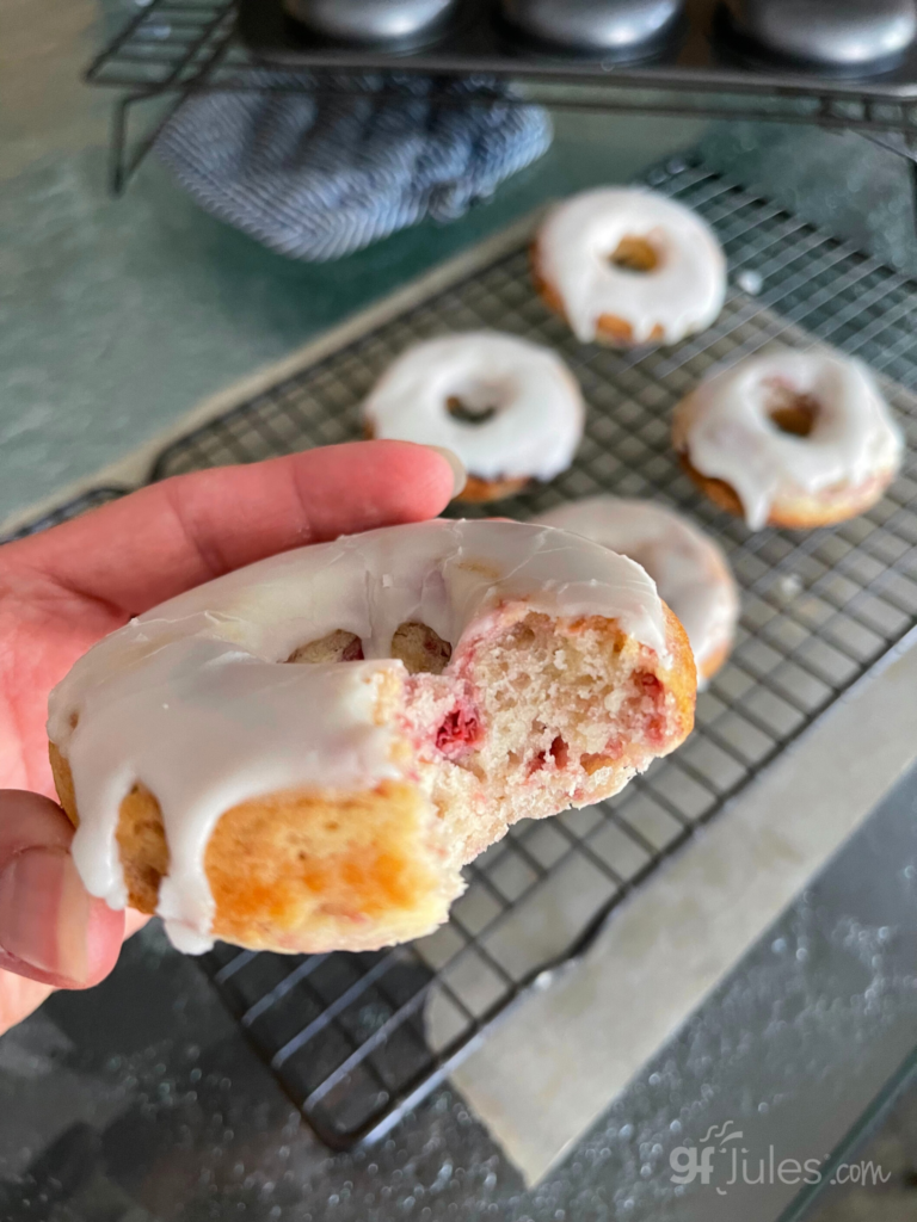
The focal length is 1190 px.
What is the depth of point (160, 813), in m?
0.147
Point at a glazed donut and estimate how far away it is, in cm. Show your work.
Location: (361, 726)
Edge pixels: (72, 819), (678, 623)
Size in the image = √((678 − 72)² + (819 − 623)²) = 637 px
True size ≈ 8.2 cm
Depth = focal length × true size ÷ size in the image = 1190 × 8.2 ÷ 637 = 15.3 cm
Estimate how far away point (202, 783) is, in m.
0.144
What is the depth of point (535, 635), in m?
0.157
